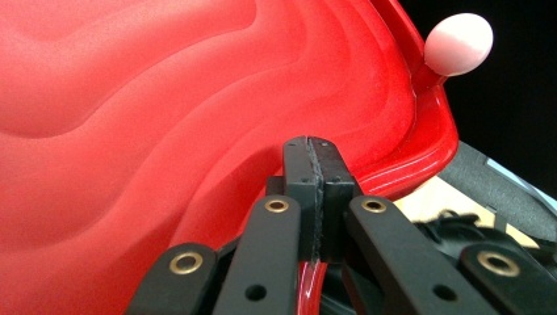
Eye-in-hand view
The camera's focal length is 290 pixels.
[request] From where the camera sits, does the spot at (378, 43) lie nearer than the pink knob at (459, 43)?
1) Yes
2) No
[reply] 2)
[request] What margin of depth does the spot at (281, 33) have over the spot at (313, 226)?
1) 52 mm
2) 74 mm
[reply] 1)
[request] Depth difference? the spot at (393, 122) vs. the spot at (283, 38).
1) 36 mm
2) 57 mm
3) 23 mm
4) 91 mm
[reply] 3)
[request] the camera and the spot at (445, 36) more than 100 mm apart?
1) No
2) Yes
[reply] 2)
